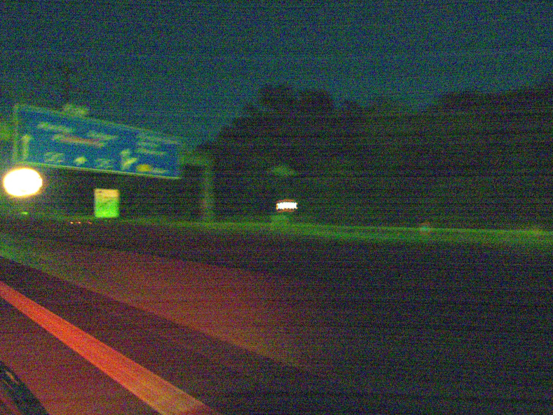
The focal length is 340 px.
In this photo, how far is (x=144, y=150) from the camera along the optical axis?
3358cm

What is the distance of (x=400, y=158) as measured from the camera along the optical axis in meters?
28.7

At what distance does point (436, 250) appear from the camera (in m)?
3.01

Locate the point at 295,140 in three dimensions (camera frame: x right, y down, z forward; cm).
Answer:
(229, -788, 4193)

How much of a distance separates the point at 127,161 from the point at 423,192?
26.6 meters

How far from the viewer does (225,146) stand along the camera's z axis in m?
52.3

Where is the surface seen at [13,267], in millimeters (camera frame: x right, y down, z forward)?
(-7453, 1642, 9936)

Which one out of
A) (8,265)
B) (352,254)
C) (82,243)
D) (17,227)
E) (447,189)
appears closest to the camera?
(352,254)

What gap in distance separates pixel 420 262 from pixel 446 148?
27.5m

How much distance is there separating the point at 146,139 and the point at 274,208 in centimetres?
1412

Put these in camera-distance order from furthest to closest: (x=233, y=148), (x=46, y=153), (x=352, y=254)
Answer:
(x=233, y=148)
(x=46, y=153)
(x=352, y=254)

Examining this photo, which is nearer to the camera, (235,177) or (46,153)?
(46,153)

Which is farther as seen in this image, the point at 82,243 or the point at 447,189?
the point at 447,189

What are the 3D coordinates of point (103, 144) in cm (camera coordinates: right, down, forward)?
(-1530, -540, 3082)

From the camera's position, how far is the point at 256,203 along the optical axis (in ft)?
119

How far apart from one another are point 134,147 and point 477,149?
29629mm

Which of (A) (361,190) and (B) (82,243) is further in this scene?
(A) (361,190)

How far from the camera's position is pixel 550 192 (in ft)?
74.2

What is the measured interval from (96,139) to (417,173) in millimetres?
28972

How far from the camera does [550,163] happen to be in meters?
22.7

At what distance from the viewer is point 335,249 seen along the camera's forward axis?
3.63 m

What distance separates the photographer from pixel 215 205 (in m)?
42.5

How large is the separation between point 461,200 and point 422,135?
1123cm
